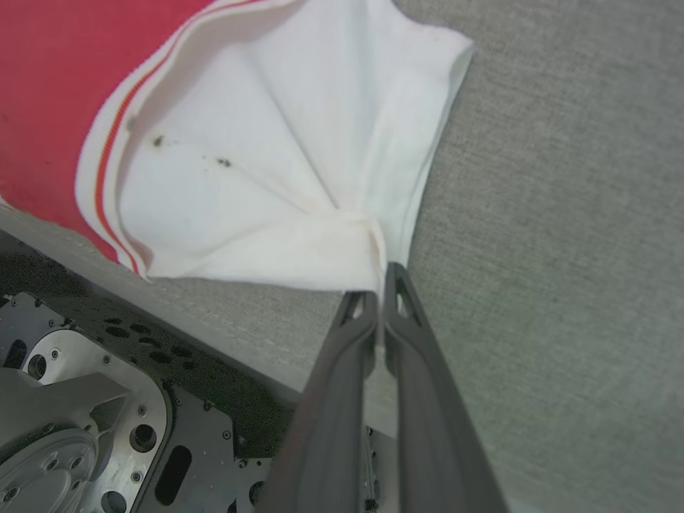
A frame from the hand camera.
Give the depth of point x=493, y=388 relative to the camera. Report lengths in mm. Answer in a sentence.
The range from the camera to point x=493, y=388 is 120 mm.
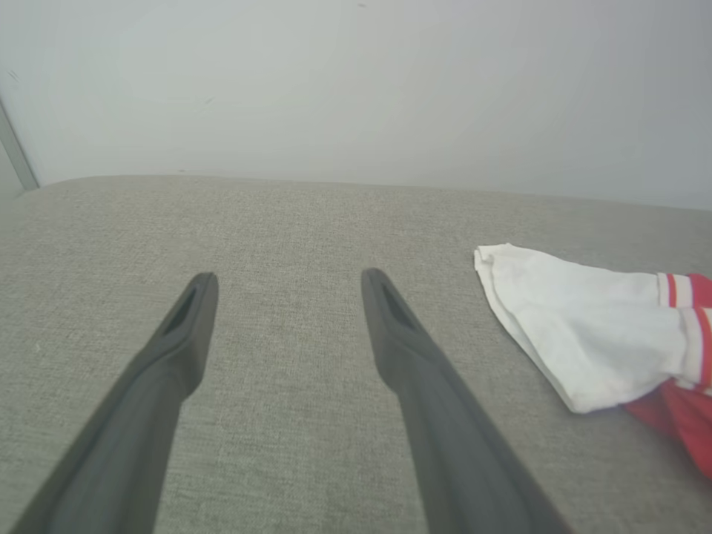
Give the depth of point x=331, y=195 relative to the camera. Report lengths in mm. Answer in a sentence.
The range from the camera to point x=331, y=195 is 368 mm.
